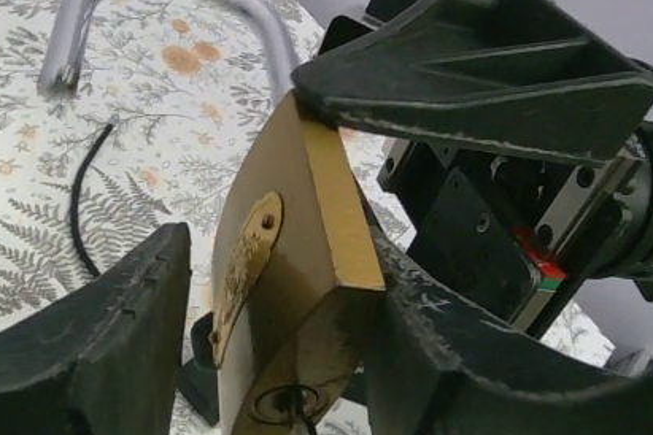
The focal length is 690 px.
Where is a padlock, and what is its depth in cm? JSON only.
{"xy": [301, 289], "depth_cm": 11.5}
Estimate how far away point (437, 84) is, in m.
0.15
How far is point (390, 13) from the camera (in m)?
0.27
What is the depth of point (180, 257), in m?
0.12
